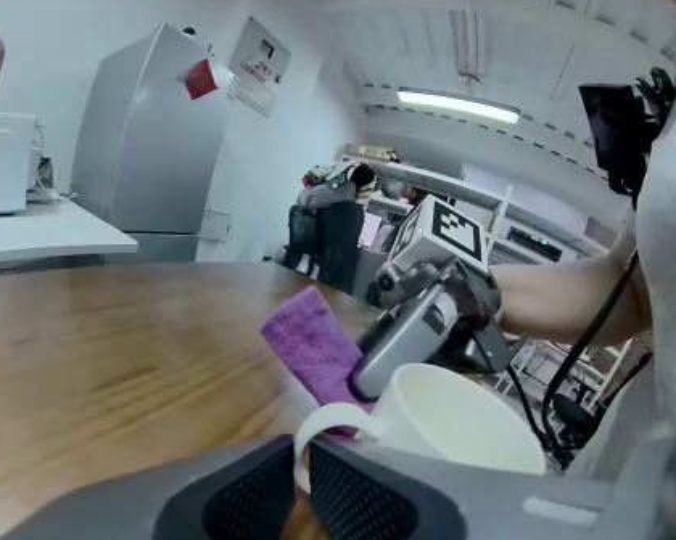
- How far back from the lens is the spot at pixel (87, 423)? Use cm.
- 8.3 centimeters, roughly.
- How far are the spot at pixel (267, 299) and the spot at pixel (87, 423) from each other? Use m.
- That's roughly 0.344 meters.
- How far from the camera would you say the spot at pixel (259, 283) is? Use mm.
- It's about 502 millimeters away.
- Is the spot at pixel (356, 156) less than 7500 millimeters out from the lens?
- yes
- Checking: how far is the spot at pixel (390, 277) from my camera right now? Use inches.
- 9.8 inches, roughly.
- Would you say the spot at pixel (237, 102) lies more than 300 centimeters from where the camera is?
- no
